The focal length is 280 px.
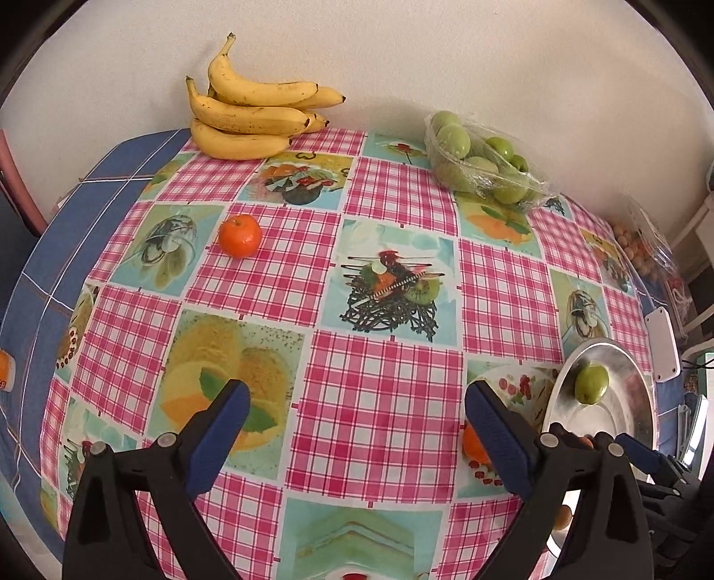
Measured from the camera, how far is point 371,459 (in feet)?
0.56

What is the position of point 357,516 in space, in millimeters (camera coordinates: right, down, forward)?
(1, 146, 150)

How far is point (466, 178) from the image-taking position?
27.3 centimetres

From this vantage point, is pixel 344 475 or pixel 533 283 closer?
pixel 344 475

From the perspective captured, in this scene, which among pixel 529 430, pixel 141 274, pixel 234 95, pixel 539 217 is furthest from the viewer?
pixel 539 217

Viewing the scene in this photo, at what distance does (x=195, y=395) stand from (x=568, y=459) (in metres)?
0.23

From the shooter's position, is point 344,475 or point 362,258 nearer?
point 344,475

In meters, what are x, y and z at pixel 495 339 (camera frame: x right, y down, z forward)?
(0.124, 0.029, 0.221)

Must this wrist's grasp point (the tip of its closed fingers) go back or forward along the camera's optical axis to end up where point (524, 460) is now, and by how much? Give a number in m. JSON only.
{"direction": "back", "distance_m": 0.069}

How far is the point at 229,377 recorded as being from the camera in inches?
7.36

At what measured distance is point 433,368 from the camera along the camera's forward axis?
0.20 m

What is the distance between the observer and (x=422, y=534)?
14.4 centimetres

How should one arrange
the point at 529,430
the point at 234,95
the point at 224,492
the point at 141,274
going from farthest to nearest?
the point at 234,95, the point at 141,274, the point at 224,492, the point at 529,430

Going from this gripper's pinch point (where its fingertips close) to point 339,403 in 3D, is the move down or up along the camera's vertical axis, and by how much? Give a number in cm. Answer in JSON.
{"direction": "down", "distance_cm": 3.5}

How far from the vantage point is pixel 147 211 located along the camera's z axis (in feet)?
0.84

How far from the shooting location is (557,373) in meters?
0.21

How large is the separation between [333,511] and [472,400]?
129 millimetres

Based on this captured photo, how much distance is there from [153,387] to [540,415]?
0.33 metres

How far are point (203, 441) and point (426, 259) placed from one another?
0.768 ft

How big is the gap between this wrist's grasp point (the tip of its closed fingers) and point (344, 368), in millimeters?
71

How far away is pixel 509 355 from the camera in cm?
21.5

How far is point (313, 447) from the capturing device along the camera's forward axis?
0.17m

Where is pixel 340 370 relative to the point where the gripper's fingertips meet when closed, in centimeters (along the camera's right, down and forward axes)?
(-1.1, 1.3, 6.8)

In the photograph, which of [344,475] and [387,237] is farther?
[387,237]

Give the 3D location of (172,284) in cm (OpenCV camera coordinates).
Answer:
(-17.2, -2.1, 21.6)

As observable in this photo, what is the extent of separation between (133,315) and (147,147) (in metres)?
0.38

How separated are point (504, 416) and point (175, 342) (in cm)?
23.3
